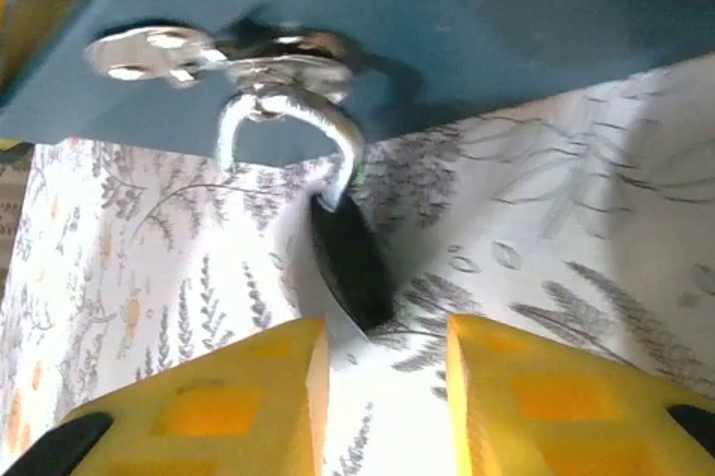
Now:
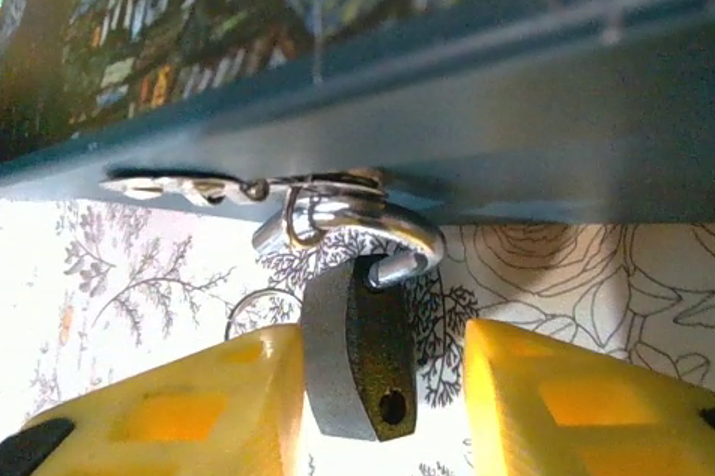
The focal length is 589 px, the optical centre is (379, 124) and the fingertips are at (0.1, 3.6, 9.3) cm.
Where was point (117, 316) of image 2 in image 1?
[151, 230]
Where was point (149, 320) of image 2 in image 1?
[178, 226]
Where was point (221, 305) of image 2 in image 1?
[241, 195]
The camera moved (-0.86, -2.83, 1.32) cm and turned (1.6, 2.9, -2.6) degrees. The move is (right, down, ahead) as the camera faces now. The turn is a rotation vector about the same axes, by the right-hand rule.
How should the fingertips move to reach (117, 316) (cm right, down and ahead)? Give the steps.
In image 1: (151, 230)
Lens distortion: small
Corrected for the turn = (151, 230) rotated by (-1.6, -2.9, 2.6) degrees = (110, 238)
Disparity in y = 238 - 316 = -78 px
Pixels from centre = 238 - 124 = 114 px
Depth = (focal length * move down - pixels from centre * move ahead) / disparity = (589 * (-2.83) - 114 * 1.32) / (-78) = (-1666.87 - 150.48) / (-78) = -1817.35 / (-78) = 23.3 cm
Right of the camera ~ -10.5 cm
Down from the camera ~ 7.7 cm
Offset = (right, down, depth) - fingertips = (-10.5, 7.7, 23.3) - (0.1, 3.6, 9.3) = (-10.6, 4.1, 14.0) cm
Would the fingertips close on that exact spot? no
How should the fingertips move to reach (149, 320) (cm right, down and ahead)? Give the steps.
In image 1: (178, 226)
Lens distortion: small
Corrected for the turn = (178, 226) rotated by (-1.6, -2.9, 2.6) degrees = (138, 235)
Disparity in y = 235 - 320 = -85 px
Pixels from centre = 235 - 124 = 111 px
Depth = (focal length * move down - pixels from centre * move ahead) / disparity = (589 * (-2.83) - 111 * 1.32) / (-85) = (-1666.87 - 146.52) / (-85) = -1813.39 / (-85) = 21.3 cm
Right of the camera ~ -8.5 cm
Down from the camera ~ 7.2 cm
Offset = (right, down, depth) - fingertips = (-8.5, 7.2, 21.3) - (0.1, 3.6, 9.3) = (-8.6, 3.6, 12.0) cm
Would the fingertips close on that exact spot? no
